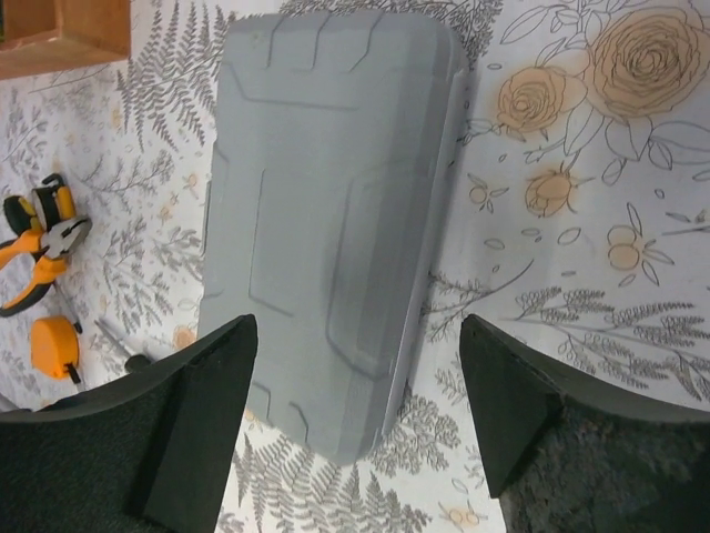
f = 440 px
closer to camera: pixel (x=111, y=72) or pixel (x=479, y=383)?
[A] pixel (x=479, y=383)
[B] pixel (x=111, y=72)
A
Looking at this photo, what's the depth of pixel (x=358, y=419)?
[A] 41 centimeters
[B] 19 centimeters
B
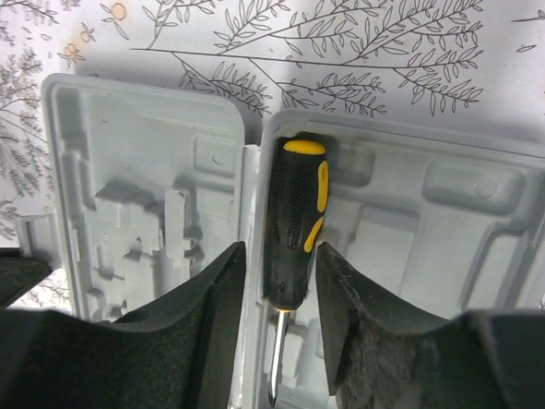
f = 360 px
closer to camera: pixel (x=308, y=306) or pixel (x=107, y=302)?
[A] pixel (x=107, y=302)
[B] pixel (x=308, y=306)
B
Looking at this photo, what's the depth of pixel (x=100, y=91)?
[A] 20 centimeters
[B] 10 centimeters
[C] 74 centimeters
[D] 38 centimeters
A
